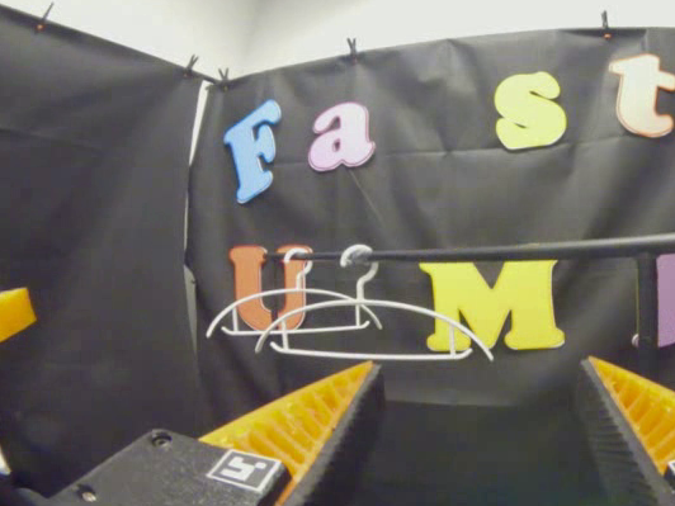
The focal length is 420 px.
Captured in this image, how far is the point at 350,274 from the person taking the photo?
3.558 feet

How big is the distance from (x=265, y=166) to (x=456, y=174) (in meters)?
0.636

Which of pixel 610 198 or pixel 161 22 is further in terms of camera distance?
pixel 161 22

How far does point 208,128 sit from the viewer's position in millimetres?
1362

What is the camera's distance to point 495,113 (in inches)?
35.77

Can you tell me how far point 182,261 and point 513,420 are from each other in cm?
112.3

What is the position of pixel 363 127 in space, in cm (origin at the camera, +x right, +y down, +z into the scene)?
(6.1, -40.2, 111.3)

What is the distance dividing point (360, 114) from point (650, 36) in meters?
0.873

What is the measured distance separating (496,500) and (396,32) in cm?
191.0

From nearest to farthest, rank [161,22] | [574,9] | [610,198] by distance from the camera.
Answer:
[610,198] → [574,9] → [161,22]

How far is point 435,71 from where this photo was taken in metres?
0.992

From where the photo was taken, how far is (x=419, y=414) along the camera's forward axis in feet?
3.225

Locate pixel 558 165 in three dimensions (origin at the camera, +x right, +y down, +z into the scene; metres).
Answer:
(0.511, -0.232, 0.826)

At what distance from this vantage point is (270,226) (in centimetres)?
130.2

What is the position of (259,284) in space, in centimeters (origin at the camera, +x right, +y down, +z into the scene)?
(-25.0, 11.4, 126.6)

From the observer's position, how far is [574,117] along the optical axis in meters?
0.805

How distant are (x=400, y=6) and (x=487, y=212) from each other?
1170mm

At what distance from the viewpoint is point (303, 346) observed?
1.172 meters

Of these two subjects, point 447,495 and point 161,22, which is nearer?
point 447,495

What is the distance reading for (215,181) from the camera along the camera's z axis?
134.2 centimetres

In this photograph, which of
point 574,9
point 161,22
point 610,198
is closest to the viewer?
point 610,198

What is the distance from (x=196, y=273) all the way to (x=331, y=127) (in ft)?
2.298

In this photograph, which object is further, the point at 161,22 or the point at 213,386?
the point at 161,22
